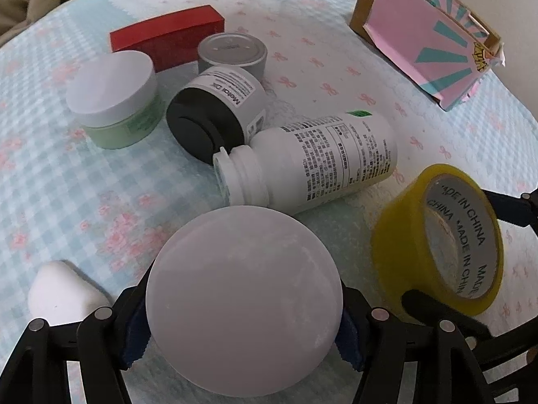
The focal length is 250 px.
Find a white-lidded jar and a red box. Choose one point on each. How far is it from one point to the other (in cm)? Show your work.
White-lidded jar: at (293, 168), depth: about 12.0 cm
Red box: at (171, 38), depth: about 17.8 cm
Difference in the image plane: about 15.3 cm
Depth difference = 17.8 - 12.0 = 5.8 cm
Straight-line distance = sqrt(difference in the image plane^2 + depth difference^2) = sqrt(15.3^2 + 5.8^2) = 16.4 cm
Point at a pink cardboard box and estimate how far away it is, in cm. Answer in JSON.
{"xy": [397, 27], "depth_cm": 19.3}
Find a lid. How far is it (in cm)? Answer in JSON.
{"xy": [112, 87], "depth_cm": 14.3}
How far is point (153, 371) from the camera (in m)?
0.110
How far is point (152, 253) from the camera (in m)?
0.137
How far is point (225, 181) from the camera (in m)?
0.126
